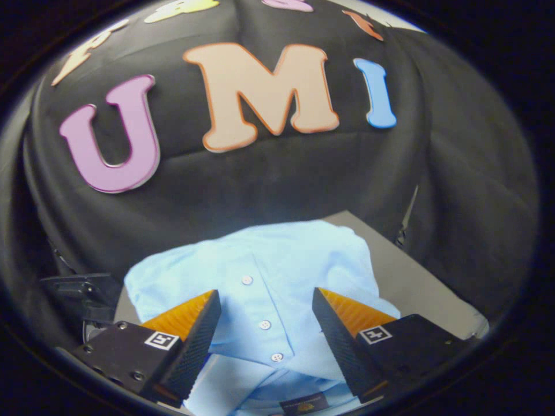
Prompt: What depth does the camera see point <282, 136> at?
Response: ~43.7 cm

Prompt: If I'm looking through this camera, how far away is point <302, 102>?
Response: ~40.2 cm

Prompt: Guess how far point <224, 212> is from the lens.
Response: ~48.7 cm

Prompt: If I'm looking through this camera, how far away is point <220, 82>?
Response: ~31.5 cm

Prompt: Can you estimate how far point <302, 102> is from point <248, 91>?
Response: ~13.8 cm

